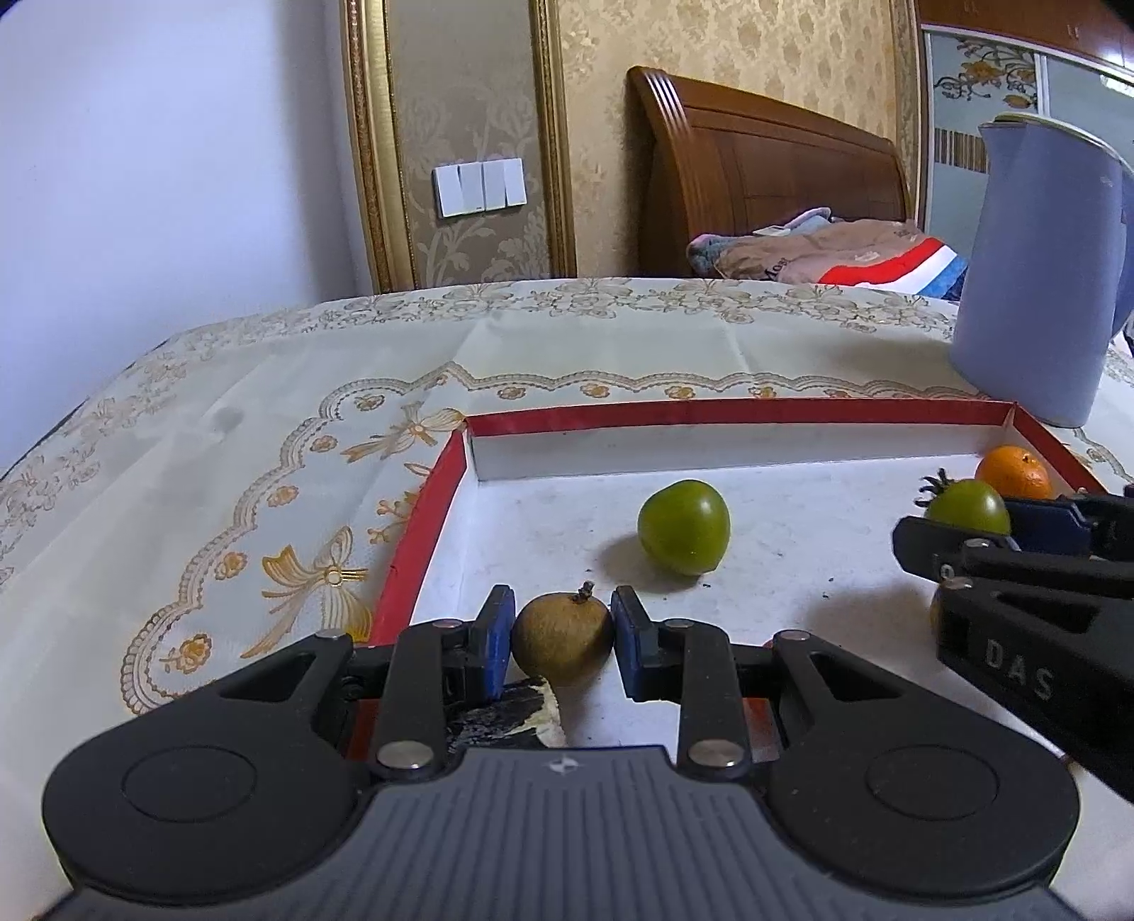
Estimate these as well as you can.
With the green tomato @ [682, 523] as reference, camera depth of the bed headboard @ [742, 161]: farther.
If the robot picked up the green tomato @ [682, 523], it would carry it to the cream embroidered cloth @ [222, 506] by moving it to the left in the frame.
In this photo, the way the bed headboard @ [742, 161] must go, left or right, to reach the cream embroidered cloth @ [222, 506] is left.
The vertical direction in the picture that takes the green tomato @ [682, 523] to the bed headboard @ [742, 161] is up.
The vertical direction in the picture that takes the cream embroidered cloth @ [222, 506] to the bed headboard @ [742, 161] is up.
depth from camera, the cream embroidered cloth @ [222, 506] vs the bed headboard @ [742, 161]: closer
